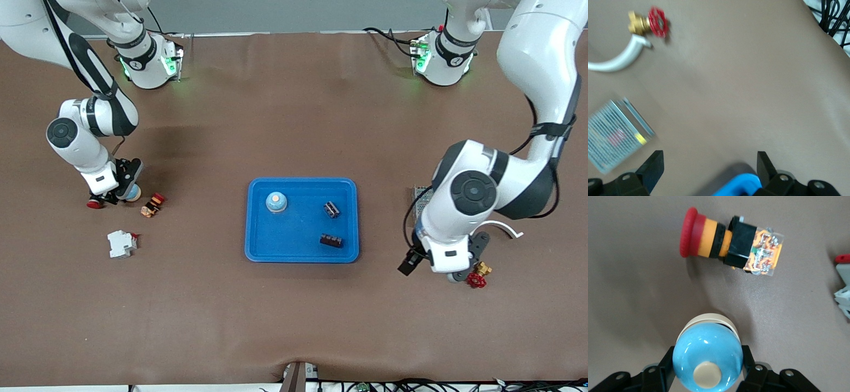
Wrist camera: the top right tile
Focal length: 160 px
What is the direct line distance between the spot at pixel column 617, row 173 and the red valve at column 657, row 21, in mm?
That's roughly 329 mm.

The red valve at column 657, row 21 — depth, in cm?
Depth: 29 cm.

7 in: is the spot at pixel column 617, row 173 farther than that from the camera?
Yes.

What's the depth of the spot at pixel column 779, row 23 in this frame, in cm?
Looks like 33 cm.

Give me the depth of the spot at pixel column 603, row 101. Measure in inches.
Depth: 13 in.

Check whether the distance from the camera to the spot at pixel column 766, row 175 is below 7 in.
Yes.

